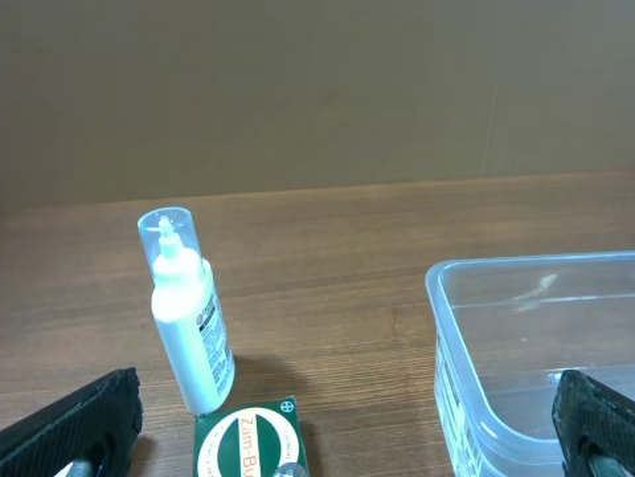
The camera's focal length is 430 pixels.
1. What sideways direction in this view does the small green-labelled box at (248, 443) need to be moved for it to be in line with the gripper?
right
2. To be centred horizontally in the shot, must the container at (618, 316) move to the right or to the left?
left
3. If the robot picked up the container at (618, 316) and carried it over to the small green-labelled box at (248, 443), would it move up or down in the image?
down
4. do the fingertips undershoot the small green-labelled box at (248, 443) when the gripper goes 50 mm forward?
yes
